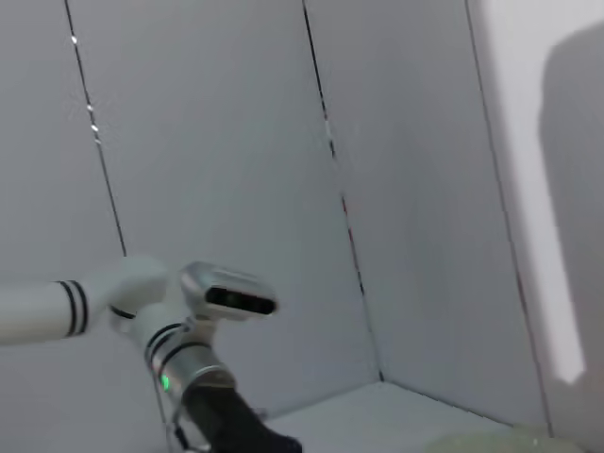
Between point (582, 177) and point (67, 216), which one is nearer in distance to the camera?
point (582, 177)

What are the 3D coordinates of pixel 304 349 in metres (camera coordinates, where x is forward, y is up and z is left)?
(1.046, -0.223, 0.007)

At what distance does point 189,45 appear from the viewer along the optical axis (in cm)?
95.7

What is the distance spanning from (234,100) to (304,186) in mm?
195

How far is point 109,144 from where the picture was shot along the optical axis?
2.998 ft

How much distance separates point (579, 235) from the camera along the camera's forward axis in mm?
606

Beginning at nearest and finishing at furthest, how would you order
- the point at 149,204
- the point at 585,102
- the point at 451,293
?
the point at 585,102 < the point at 451,293 < the point at 149,204

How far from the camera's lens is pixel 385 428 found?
0.84m

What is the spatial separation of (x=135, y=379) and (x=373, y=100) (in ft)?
1.93

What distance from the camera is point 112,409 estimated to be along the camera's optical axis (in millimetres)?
925

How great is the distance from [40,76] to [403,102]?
1.791 feet

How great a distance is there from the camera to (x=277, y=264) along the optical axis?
1025 millimetres

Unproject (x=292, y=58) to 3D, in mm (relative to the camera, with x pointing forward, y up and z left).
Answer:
(1026, 304, 29)

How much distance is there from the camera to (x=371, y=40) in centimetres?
84.9

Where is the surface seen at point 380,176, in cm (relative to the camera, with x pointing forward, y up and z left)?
(90.9, 8.1, -11.5)

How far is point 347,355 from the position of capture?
3.534 feet

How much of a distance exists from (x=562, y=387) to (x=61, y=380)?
717mm

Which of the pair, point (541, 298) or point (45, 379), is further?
point (45, 379)

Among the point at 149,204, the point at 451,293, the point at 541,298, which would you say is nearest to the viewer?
the point at 541,298

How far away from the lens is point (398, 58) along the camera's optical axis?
0.80 m

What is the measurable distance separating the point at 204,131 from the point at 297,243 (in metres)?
0.26

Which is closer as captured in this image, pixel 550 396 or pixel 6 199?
pixel 550 396

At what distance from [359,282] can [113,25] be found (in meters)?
0.60
